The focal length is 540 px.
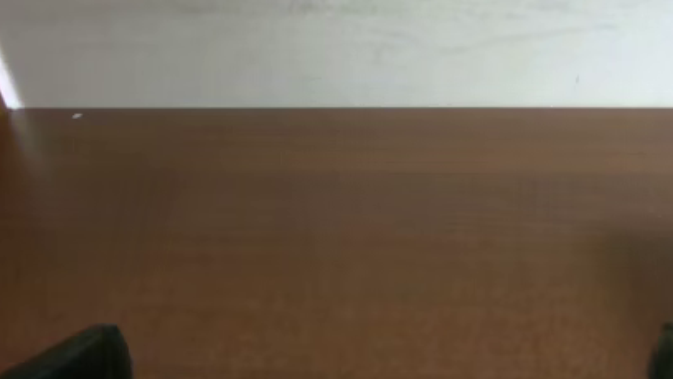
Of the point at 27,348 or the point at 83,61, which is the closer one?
the point at 27,348

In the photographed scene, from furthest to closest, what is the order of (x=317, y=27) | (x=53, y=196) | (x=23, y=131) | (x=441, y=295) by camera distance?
(x=23, y=131) > (x=317, y=27) > (x=53, y=196) > (x=441, y=295)

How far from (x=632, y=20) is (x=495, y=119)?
17.7 cm

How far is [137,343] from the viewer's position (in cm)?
35.7

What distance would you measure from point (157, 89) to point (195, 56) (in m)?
0.07

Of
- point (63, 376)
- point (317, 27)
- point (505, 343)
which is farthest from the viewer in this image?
point (317, 27)

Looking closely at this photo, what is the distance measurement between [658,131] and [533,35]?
0.17 metres

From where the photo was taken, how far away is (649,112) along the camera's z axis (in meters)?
0.56

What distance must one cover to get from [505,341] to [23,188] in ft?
1.54

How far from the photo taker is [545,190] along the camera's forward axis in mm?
451

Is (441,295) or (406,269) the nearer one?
(441,295)

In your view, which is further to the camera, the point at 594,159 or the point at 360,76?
the point at 360,76

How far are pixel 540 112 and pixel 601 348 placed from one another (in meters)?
0.34

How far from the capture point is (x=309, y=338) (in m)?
0.34

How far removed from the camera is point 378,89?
62.4 centimetres

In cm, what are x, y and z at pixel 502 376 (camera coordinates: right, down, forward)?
(9.4, 10.6, 29.9)

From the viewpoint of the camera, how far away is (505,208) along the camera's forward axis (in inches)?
17.06

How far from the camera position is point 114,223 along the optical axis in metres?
0.48

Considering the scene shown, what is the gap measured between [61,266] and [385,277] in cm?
24.9

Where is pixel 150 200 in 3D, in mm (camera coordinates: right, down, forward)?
(-164, 9, 503)

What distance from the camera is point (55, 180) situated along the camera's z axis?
0.56 meters

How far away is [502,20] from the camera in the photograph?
0.55 metres

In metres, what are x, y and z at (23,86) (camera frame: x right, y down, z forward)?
(-0.392, -0.132, 0.716)
